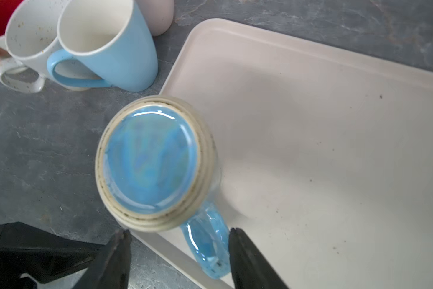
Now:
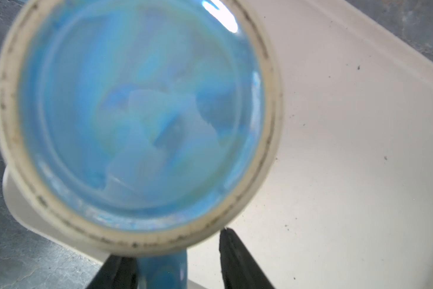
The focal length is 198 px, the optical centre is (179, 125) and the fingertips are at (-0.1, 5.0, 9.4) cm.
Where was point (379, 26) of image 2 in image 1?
[386, 61]
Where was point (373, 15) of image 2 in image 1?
[383, 54]
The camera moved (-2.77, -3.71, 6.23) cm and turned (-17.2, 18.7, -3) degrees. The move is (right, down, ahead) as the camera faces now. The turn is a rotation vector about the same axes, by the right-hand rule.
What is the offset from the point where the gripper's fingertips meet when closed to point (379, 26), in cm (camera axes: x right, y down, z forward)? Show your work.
Match in image 1: (386, 61)
Lens distortion: small
With the camera's turn undone = (386, 61) rotated by (17.2, -18.7, 3) degrees = (302, 21)
Disparity in x = 302 - 379 = -77 px
Pixels from centre = 302 - 179 = 123 px
Depth = (focal length * move right - pixels from centre * move ahead) / disparity = (198 * (-2.77) - 123 * 6.23) / (-77) = (-548.46 - 766.29) / (-77) = -1314.75 / (-77) = 17.1 cm
Right of the camera ≈ 17.3 cm
Down from the camera ≈ -8.0 cm
From the fingertips = (right, down, depth) - fingertips = (17.3, -8.0, 17.1) - (-0.1, 5.0, 9.4) = (17.4, -13.0, 7.7) cm
Between the fingers? no
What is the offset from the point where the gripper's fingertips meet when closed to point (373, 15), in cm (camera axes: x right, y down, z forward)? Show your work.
Match in image 1: (383, 54)
Lens distortion: small
With the camera's turn undone = (383, 54) rotated by (17.2, -18.7, 3) degrees = (302, 14)
Disparity in x = 302 - 373 = -71 px
Pixels from centre = 302 - 179 = 123 px
Depth = (focal length * move right - pixels from centre * move ahead) / disparity = (198 * (-2.77) - 123 * 6.23) / (-71) = (-548.46 - 766.29) / (-71) = -1314.75 / (-71) = 18.5 cm
Right of the camera ≈ 18.1 cm
Down from the camera ≈ -9.7 cm
From the fingertips = (right, down, depth) - fingertips = (18.1, -9.7, 18.5) - (-0.1, 5.0, 9.4) = (18.2, -14.7, 9.1) cm
Between the fingers? no
